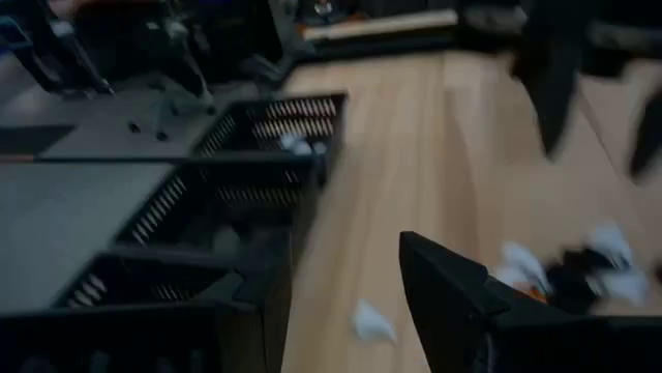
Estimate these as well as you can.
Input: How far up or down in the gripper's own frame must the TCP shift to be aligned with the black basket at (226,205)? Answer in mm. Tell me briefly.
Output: The gripper should go 80 mm down.
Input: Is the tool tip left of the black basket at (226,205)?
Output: No.
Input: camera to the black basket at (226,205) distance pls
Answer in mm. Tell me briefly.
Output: Estimated at 350 mm.
